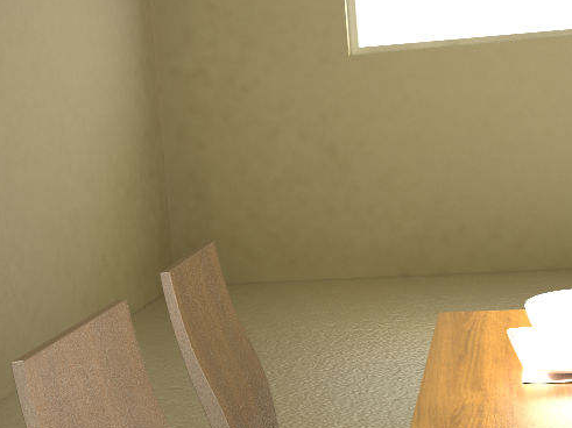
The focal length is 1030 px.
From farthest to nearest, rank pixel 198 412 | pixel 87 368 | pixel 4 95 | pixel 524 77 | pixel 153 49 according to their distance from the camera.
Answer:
pixel 153 49
pixel 524 77
pixel 4 95
pixel 198 412
pixel 87 368

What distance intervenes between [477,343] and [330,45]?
16.7 feet

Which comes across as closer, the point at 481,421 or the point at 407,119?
the point at 481,421

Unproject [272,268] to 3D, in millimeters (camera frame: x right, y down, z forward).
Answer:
(-97, 375, 7248)

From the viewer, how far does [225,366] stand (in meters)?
1.98

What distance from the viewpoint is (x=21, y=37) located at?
520cm

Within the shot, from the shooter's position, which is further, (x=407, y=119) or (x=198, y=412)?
(x=407, y=119)

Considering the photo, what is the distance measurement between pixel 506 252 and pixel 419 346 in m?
1.93

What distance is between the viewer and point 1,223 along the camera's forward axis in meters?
4.92

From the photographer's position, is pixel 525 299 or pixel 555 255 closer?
pixel 525 299

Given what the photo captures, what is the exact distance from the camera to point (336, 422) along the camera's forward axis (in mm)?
4137

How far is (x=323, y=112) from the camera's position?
7.03 m

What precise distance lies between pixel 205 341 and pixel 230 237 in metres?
5.35

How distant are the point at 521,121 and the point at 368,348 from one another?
2.30 metres

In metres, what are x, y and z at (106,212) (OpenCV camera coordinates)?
(-1.07, -0.01, 6.21)

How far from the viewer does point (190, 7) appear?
712cm

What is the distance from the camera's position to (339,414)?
4.23 m

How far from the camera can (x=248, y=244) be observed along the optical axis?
726 cm

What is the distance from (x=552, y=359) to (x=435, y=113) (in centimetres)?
514

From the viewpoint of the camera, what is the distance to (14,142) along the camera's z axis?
5.08 m

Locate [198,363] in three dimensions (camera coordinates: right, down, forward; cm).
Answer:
(-15, 26, 185)

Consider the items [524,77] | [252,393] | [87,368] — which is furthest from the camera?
[524,77]

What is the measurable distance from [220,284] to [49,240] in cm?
345
